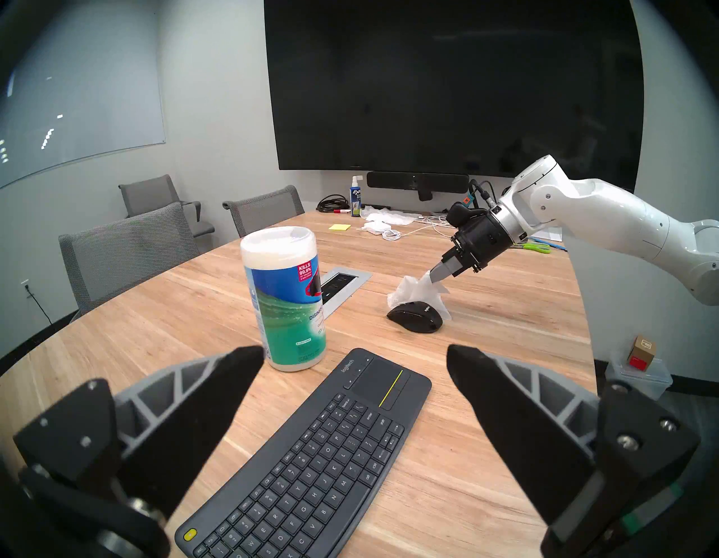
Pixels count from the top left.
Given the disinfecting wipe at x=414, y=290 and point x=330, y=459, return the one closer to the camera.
point x=330, y=459
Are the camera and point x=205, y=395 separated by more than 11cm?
no
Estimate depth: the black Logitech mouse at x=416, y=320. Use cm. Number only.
51.2
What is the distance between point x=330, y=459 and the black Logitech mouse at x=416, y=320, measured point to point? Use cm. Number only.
29.1
